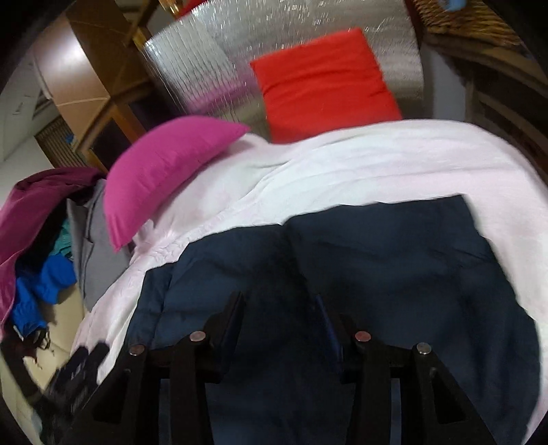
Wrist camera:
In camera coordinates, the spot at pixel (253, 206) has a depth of 0.380 m.
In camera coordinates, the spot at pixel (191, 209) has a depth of 0.463 m.
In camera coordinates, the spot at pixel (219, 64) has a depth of 0.567 m.
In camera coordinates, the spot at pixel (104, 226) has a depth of 0.496 m.
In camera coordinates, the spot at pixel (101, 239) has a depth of 0.486 m.
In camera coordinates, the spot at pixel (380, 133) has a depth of 0.374 m.
